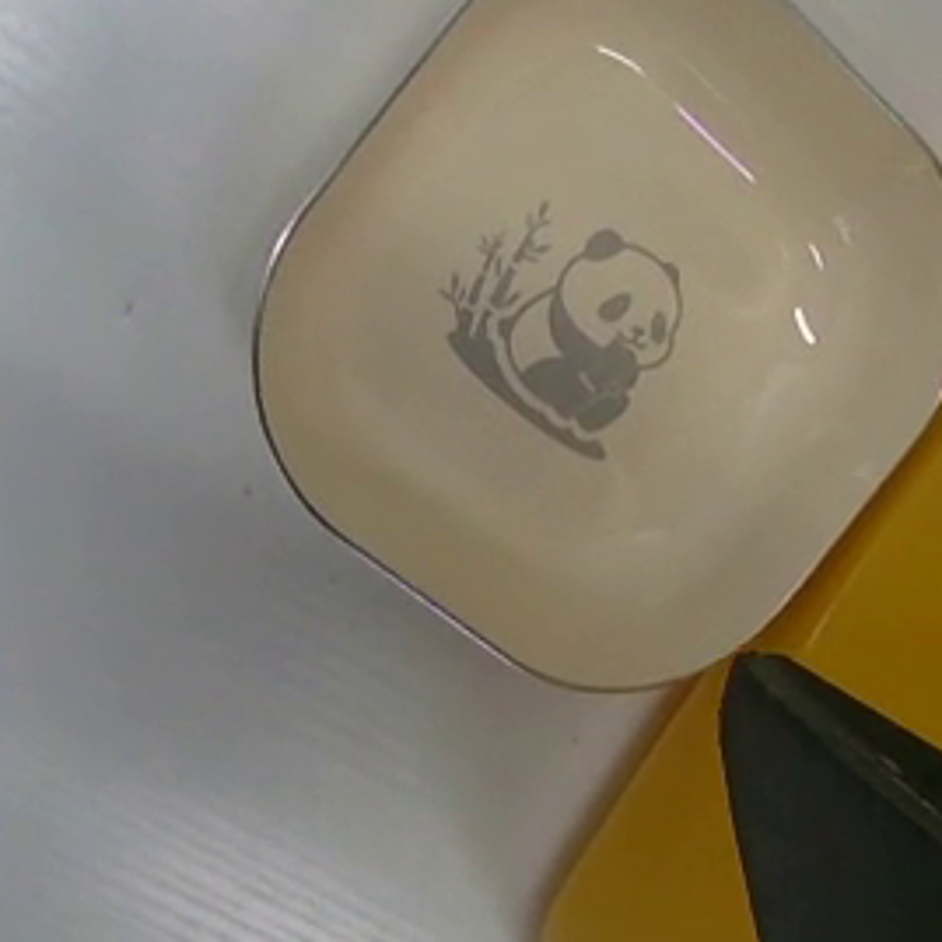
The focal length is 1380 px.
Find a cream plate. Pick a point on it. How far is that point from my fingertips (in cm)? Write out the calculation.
Where the fingertips would meet: pixel (343, 671), depth ≈ 14.9 cm
Cream plate: pixel (614, 320), depth ≈ 32.2 cm
Forward = object depth - fingertip depth = 32.2 - 14.9 = 17.3 cm
Right of the fingertips ≈ 5.6 cm
Down from the fingertips ≈ -6.3 cm
Distance = √(forward² + right² + down²) = √(17.3² + 5.6² + (-6.3)²) = 19.2 cm
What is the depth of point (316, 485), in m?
0.31
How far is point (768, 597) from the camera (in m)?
0.32
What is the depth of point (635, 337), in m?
0.33
